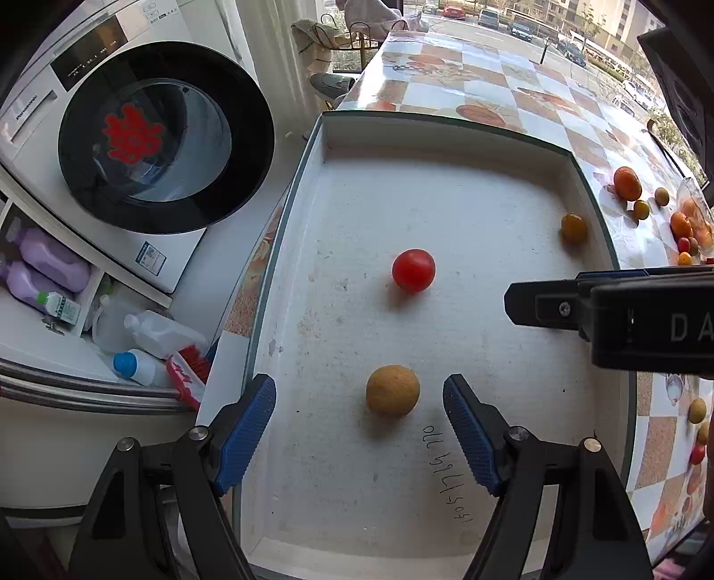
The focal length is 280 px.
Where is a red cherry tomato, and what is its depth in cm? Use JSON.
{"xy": [415, 267], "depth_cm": 13.5}
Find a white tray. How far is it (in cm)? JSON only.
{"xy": [343, 486], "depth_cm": 11.8}
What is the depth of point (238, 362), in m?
0.150
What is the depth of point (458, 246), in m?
0.159
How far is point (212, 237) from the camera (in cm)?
84.4
